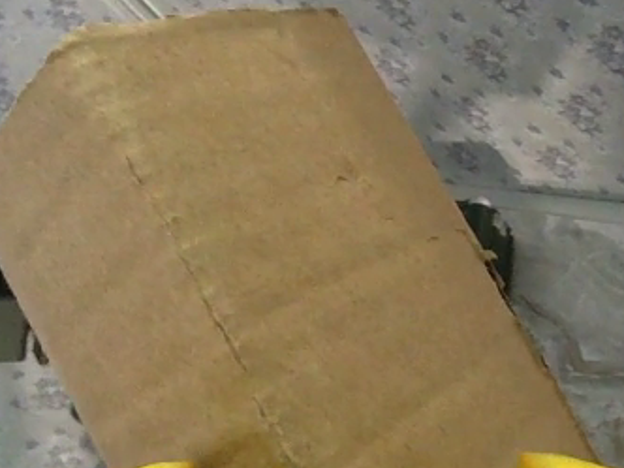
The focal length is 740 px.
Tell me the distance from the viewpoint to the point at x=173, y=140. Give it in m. around 0.095 m
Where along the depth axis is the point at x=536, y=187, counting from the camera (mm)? around 704 mm
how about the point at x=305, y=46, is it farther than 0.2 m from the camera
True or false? false
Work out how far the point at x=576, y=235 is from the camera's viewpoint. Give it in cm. around 62.7 cm
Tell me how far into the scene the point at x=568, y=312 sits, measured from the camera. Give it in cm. around 58.4 cm
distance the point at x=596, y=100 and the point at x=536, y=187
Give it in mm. around 173 mm
